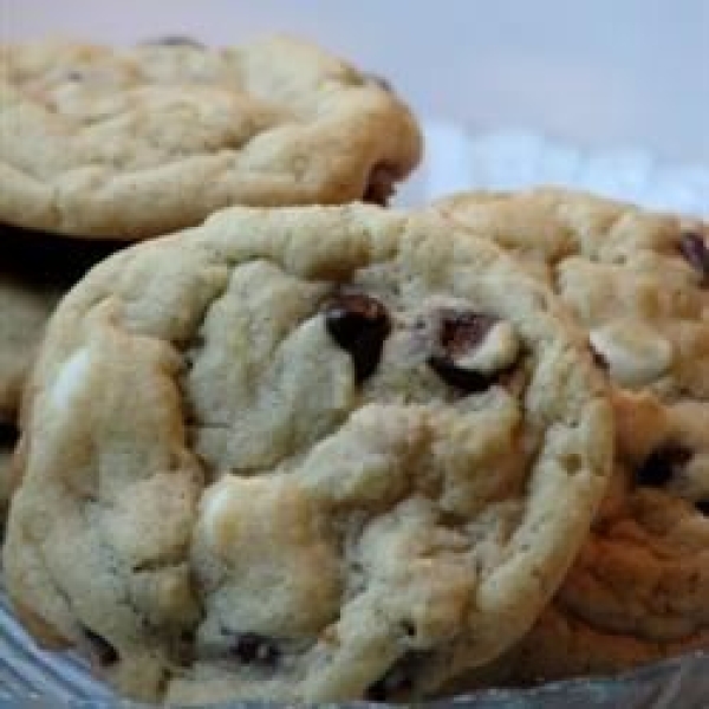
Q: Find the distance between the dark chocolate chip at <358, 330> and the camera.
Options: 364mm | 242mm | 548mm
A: 364mm
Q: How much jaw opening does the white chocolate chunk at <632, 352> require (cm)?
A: 1.1cm
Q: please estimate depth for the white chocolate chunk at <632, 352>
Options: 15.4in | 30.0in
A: 15.4in
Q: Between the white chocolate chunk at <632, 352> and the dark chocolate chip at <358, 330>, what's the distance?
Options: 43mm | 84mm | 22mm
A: 43mm
